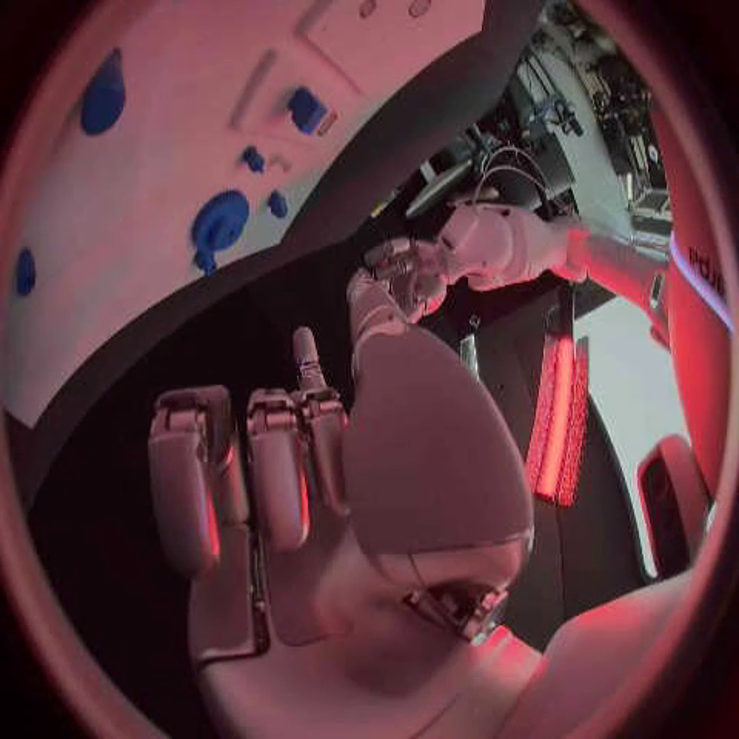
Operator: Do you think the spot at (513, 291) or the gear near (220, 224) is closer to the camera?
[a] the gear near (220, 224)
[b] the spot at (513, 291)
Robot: [a]
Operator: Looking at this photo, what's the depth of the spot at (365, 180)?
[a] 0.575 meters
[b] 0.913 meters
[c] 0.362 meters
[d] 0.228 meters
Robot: [c]
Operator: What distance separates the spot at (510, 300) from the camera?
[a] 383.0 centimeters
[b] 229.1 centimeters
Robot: [b]
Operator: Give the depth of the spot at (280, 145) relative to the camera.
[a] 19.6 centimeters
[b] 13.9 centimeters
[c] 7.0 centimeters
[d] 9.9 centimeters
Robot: [b]
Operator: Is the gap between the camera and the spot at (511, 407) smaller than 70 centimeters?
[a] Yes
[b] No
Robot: [b]
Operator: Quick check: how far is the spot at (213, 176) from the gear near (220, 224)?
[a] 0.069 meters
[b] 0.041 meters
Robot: [b]
